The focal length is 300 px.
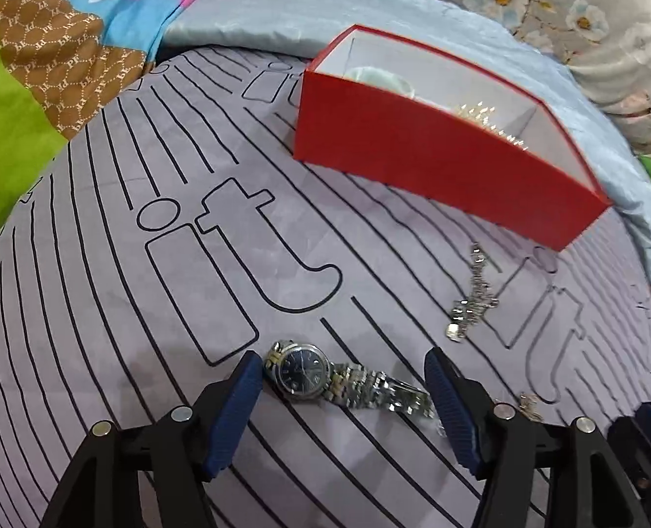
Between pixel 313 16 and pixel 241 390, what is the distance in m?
0.446

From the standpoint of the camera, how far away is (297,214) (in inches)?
6.61

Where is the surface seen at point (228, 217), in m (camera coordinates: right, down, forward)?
(-0.054, -0.026, 0.159)

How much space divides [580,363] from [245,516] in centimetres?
22.3

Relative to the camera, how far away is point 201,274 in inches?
5.50

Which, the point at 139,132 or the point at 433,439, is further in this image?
the point at 139,132

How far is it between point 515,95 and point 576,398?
309 mm

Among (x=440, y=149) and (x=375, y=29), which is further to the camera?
(x=375, y=29)

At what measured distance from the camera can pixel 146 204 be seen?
0.155m

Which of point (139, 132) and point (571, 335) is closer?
point (571, 335)

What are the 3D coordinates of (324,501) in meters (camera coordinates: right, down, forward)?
(-0.002, 0.099, 0.097)

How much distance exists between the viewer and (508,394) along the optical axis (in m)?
0.131

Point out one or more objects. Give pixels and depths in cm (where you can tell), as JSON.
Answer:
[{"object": "watch", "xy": [302, 369], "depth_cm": 11.8}, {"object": "silver chain", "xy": [473, 298]}, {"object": "bed", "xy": [96, 347], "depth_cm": 11.0}, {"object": "red box", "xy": [429, 166], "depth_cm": 17.2}]

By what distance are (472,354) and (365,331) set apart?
2.40 inches

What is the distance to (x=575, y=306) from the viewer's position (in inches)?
6.66

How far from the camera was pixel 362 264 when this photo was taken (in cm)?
15.8

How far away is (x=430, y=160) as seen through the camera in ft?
0.554

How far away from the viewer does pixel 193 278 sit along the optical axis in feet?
0.452
